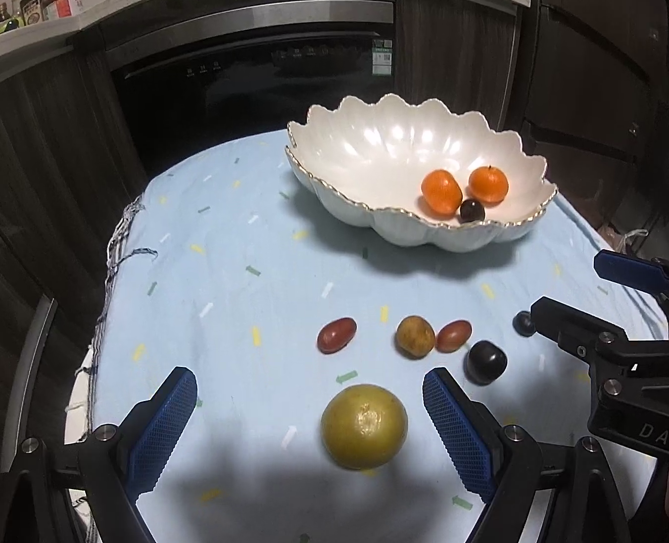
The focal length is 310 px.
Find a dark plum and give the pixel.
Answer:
[485, 362]

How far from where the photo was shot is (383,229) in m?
0.221

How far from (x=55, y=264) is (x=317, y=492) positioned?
476 millimetres

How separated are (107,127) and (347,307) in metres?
0.645

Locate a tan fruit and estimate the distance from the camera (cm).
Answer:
[415, 337], 18.7 cm

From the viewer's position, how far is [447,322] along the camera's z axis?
218 millimetres

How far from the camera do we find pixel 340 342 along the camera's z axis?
0.656 feet

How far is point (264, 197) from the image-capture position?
32.3cm

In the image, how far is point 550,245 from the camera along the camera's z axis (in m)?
0.272

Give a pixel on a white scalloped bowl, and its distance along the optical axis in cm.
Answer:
(363, 183), 32.9 cm

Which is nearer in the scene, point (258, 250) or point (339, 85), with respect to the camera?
point (258, 250)

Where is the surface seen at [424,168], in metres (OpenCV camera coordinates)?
(0.113, -0.128, 0.354)

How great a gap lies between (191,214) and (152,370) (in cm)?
18.3

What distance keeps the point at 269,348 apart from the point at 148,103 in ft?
1.972

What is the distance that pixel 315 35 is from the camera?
46.3 cm

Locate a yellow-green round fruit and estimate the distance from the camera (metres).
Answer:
(364, 427), 0.130 metres

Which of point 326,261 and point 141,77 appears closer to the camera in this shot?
point 326,261

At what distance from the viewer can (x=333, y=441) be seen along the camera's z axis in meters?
0.133

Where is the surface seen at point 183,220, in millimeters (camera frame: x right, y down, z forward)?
(-162, -58, 299)

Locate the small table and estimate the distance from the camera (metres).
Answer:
(224,257), 0.261 metres

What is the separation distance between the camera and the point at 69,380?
0.999 feet

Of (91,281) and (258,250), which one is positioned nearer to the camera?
(258,250)
